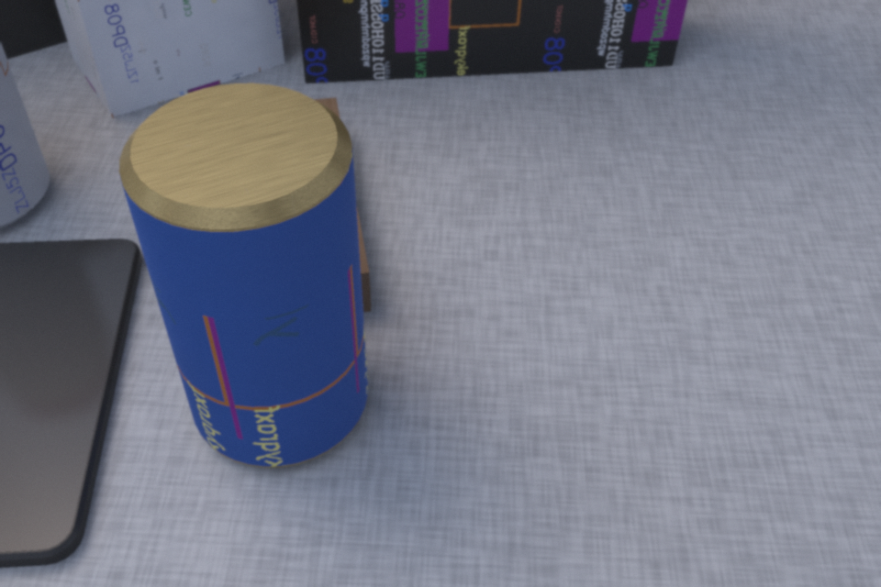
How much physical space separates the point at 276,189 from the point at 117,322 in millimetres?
150

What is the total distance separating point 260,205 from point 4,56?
207 millimetres

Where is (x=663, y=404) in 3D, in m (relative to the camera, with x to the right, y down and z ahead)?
(0.085, 0.043, 0.349)

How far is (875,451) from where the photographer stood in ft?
1.10

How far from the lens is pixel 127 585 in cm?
29.5

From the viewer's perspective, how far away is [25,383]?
13.40 inches

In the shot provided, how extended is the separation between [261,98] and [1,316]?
16.5 cm

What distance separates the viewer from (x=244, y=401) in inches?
11.57

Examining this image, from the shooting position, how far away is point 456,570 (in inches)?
11.85

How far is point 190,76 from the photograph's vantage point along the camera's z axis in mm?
478

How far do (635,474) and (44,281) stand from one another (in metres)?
0.25

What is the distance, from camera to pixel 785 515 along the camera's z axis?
0.32 metres

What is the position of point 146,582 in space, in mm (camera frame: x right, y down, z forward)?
(-96, 94, 296)

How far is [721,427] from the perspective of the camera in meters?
0.34

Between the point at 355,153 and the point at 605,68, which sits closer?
the point at 355,153

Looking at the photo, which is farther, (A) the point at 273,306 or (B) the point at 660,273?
(B) the point at 660,273

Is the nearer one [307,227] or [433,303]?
[307,227]

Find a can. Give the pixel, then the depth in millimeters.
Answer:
(254, 266), 250 millimeters
